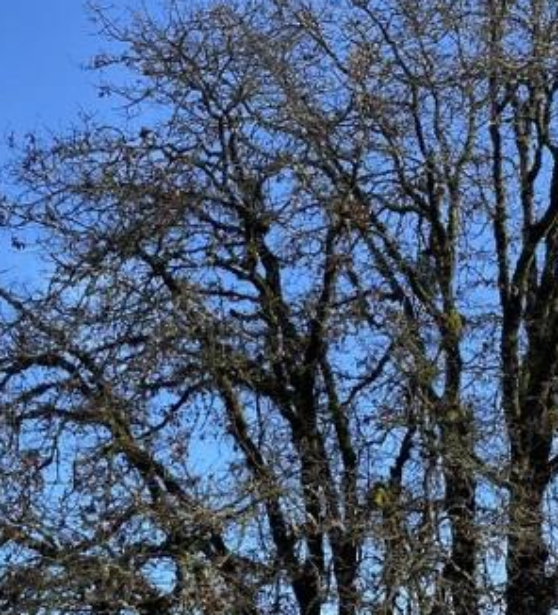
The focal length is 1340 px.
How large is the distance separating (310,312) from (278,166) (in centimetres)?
183

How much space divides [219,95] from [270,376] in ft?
11.4

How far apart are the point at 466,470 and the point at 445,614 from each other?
1557 mm

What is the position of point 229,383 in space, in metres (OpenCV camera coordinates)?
(-0.60, 0.92, 16.37)

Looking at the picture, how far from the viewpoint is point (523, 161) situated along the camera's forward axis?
17968 mm

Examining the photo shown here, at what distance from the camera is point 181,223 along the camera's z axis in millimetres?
16820

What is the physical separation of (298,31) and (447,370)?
14.9 feet

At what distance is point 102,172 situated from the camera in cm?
1661

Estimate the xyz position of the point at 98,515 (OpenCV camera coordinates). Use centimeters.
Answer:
(-186, 215, 1403)

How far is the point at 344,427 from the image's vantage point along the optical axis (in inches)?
657

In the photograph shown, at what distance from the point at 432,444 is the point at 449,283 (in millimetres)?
3786

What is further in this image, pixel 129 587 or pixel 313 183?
pixel 313 183

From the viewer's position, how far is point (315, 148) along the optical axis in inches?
643

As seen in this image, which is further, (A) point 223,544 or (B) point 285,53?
(B) point 285,53

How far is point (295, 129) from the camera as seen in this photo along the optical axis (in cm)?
1642

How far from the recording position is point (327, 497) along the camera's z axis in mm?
14811

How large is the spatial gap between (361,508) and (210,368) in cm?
276

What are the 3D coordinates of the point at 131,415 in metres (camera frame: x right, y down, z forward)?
(-1.68, 1.25, 15.59)

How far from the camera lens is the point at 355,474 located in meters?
15.5

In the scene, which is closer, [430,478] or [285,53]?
[430,478]

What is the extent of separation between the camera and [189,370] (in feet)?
53.2
